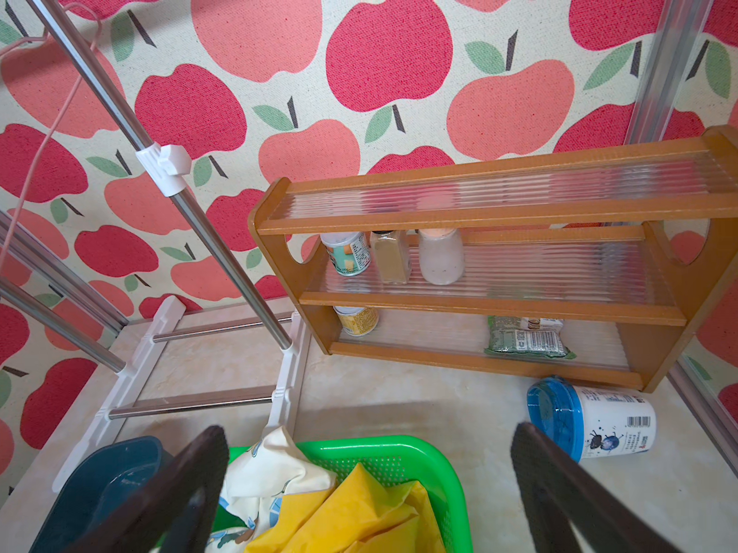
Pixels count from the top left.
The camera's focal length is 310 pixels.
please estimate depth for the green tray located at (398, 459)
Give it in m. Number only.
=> 0.37
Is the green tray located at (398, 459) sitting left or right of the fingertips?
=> right
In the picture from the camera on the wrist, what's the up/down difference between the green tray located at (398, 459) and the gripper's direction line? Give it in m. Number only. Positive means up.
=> -0.27
